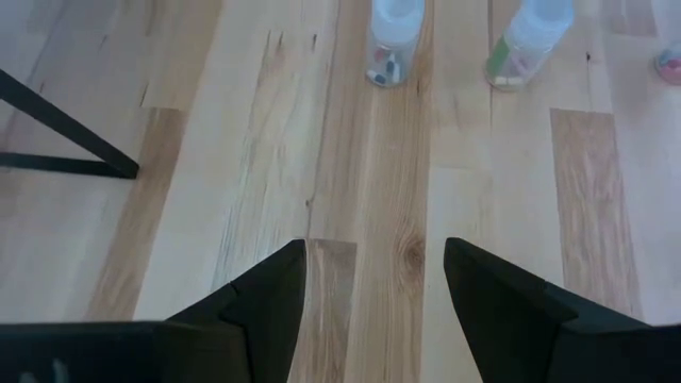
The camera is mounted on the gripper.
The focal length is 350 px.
depth of the point at (403,365): 8 inches
measured depth of the point at (624,133): 10 inches
the point at (176,84) distance to camera: 10 inches
the point at (414,160) ↔ the point at (403,365) distance: 5 inches
Distance (the point at (624,133), the point at (256,120)): 11 inches
distance from camera to the point at (636,306): 8 inches
